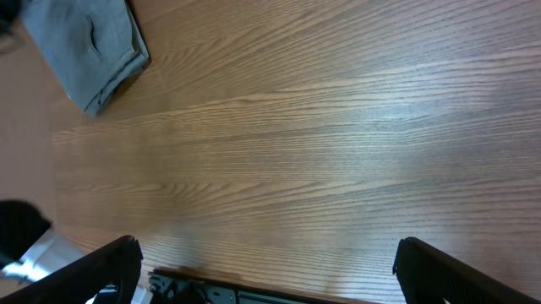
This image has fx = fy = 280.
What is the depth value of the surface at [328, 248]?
45.6cm

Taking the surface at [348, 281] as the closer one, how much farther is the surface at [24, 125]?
44.6cm

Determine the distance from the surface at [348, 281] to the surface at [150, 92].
55.7cm

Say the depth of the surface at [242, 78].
51.2cm

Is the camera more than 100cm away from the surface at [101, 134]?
no

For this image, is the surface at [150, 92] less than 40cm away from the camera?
no

